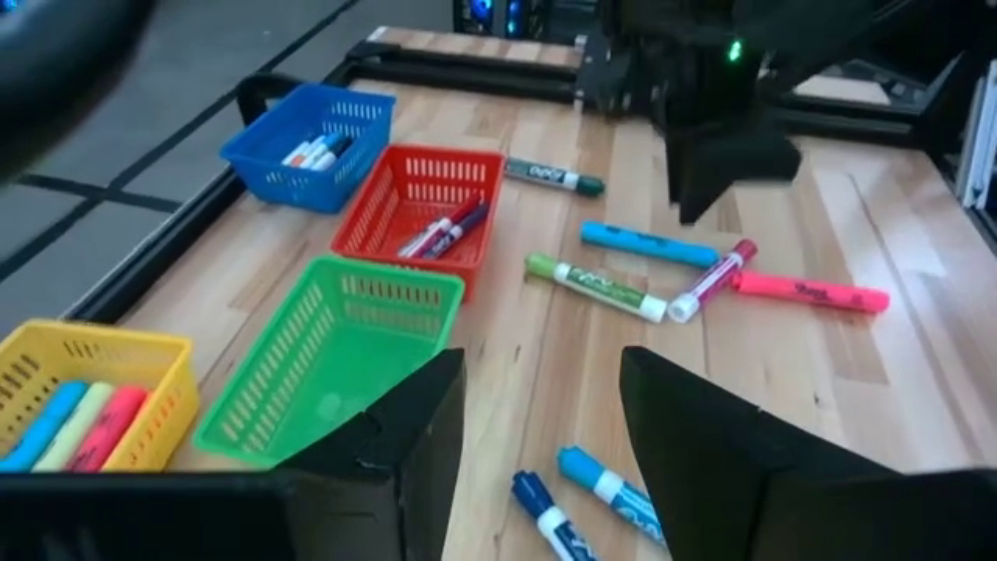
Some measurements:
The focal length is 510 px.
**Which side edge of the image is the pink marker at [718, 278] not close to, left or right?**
left

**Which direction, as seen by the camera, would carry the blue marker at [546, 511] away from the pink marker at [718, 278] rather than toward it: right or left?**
left

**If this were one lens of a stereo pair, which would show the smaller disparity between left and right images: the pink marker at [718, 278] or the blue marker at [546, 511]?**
the pink marker

